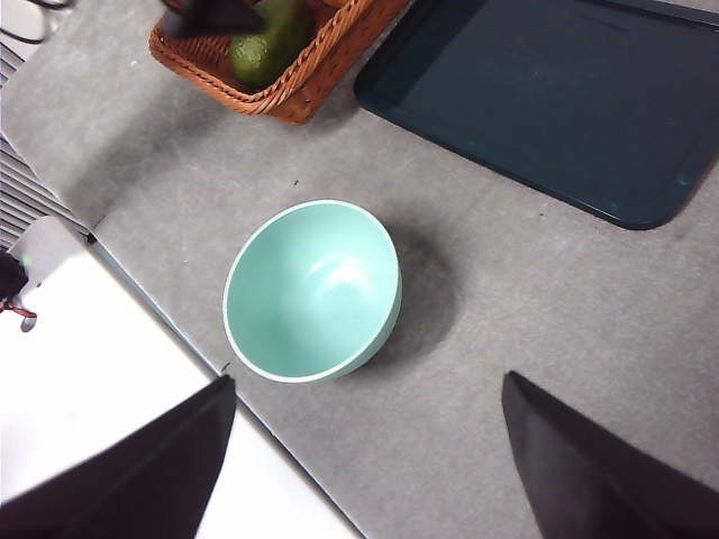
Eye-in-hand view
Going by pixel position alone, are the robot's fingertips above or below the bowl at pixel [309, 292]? Below
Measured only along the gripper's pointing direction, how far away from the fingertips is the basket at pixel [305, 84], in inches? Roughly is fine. 13 in
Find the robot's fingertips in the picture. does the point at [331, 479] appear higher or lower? Lower
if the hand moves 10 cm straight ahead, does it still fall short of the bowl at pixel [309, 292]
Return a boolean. True
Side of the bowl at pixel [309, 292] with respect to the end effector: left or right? Left
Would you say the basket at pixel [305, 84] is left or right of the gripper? Left
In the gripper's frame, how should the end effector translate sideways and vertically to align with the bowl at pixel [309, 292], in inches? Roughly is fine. Left: 2 in, then down: 3 in
